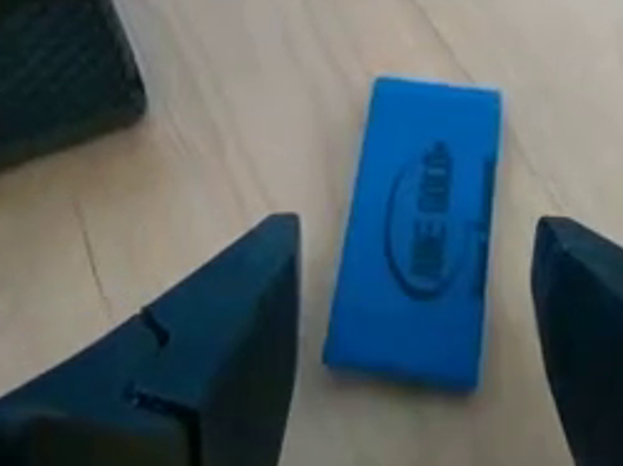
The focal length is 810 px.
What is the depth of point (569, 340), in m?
0.088
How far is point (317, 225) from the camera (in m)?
0.114
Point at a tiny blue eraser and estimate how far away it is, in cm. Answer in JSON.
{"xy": [414, 257], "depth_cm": 10.8}
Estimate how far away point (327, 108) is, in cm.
12.5
